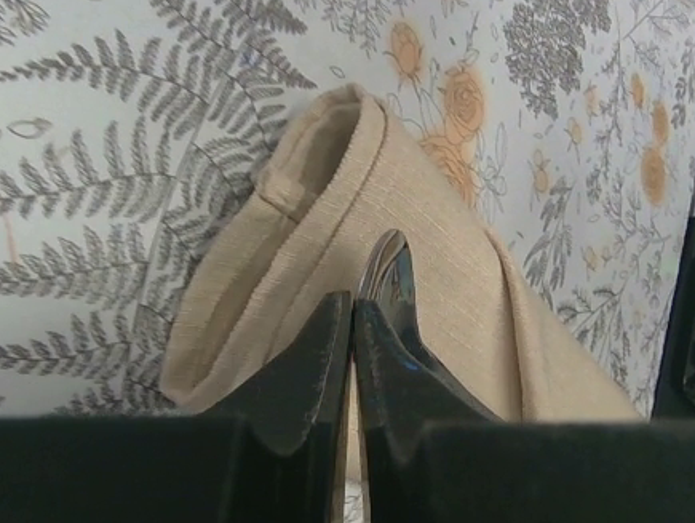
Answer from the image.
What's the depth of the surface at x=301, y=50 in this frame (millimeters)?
204 millimeters

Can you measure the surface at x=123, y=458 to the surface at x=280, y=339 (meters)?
0.135 meters

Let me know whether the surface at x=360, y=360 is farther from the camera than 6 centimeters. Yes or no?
yes

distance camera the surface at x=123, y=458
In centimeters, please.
3.3 centimeters

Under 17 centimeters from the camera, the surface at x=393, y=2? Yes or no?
no

